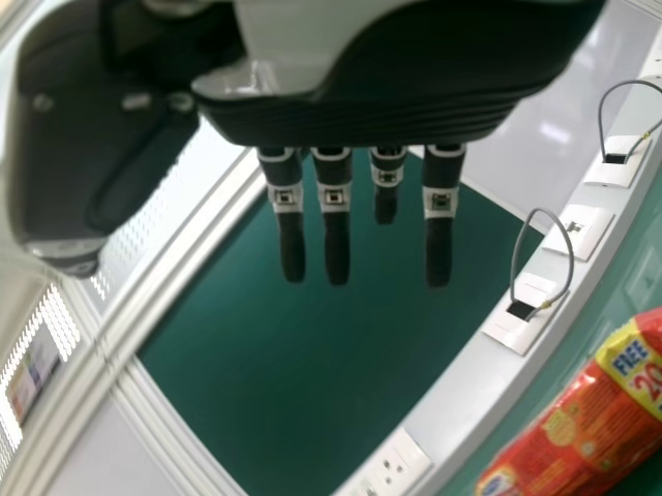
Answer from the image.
Quick one: depth of the packet @ (590, 424)? Answer in a sentence.
The estimated depth of the packet @ (590, 424) from the camera is 5 inches.
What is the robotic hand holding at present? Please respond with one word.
Nothing
Can you tell how far the point at (615, 430) is from the camera? Answer in a sentence.
The depth at the point at (615, 430) is 5 inches.
What is the distance between the camera and the point at (622, 434)? Answer in a sentence.
Relative to the camera, the point at (622, 434) sits at a depth of 5 inches.
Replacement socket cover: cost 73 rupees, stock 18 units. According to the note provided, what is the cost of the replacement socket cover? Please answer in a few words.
73 rupees
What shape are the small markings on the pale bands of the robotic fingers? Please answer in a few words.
Small dark squares
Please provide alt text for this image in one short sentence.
A black and white robotic hand extends its fingers near a green panel, with wall sockets and a red packet to the right.
